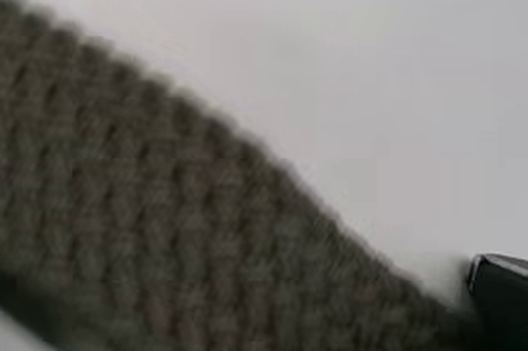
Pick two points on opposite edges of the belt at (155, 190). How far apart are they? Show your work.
Actual size ≈ 3.2 cm
Opposite edges: (59, 334), (208, 113)
Size in pixels = √((208 − 59)² + (334 − 113)²) = 267 px
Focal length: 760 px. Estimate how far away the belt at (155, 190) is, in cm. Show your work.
Distance from the camera = focal length × actual size ÷ size in pixels = 760 × 3.2 ÷ 267 = 9.1 cm
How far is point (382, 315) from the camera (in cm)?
8.9
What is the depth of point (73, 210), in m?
0.087
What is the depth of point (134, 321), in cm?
8.4
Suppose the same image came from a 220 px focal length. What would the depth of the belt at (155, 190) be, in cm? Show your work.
Distance from the camera = focal length × actual size ÷ size in pixels = 220 × 3.2 ÷ 267 = 2.6 cm
